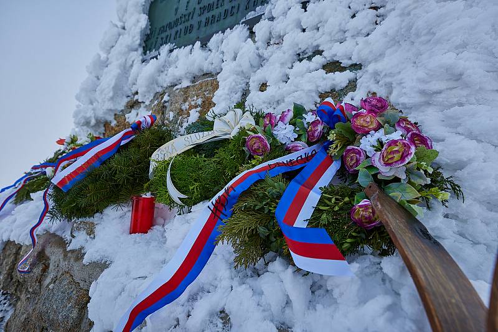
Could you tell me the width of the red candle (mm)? 70
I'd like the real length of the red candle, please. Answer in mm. 115
